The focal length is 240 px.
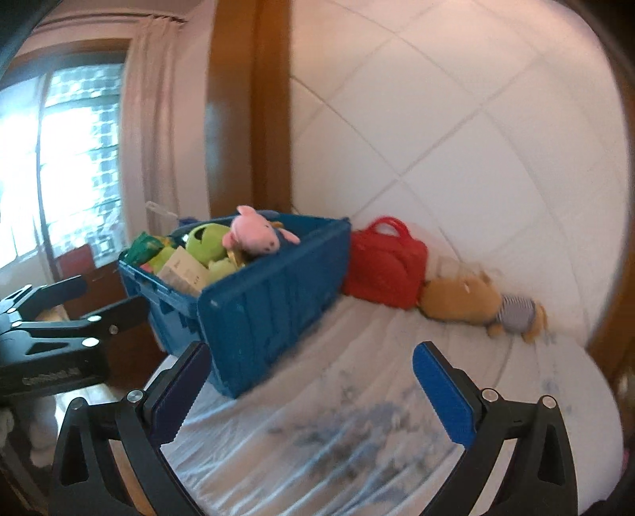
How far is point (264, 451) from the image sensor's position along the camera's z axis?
0.360 m

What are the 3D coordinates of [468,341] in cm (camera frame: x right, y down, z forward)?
(47.4, 22.2, 61.8)

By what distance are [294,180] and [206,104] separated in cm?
57.1

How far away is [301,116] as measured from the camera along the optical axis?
844mm

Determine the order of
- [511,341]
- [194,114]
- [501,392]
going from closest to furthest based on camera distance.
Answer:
[501,392]
[511,341]
[194,114]

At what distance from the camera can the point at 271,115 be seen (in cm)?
79.0

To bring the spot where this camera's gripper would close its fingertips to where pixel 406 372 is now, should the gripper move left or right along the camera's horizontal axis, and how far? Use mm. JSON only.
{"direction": "right", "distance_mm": 231}

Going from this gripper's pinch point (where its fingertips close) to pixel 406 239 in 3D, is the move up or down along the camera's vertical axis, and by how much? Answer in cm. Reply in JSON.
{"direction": "up", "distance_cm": 13.1}

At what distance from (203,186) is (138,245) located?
99.7 centimetres

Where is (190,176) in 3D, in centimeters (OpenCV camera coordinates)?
(-76.3, -57.5, 130.8)

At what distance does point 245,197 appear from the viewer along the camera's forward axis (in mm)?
939

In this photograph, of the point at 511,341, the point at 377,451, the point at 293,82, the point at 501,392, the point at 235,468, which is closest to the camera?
the point at 235,468

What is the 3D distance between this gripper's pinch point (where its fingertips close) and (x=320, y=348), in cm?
53.9

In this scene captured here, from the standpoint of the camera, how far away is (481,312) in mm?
621

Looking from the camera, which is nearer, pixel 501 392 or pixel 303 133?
pixel 501 392

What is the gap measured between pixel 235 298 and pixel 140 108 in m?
1.384

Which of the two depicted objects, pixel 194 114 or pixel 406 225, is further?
pixel 194 114

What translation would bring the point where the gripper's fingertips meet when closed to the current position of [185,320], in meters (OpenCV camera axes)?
(-0.219, 0.052, 0.243)

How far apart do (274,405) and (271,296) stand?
0.807 feet

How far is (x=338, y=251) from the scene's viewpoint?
2.244 ft

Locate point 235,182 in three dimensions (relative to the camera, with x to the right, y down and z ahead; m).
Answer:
(-0.323, -0.356, 0.937)

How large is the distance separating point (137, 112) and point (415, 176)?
146.3 cm

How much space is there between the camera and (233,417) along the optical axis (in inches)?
16.76

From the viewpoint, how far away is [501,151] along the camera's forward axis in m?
0.550

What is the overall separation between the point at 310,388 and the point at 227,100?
3.523 feet

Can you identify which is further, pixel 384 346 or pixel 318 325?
pixel 318 325

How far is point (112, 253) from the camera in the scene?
1.265m
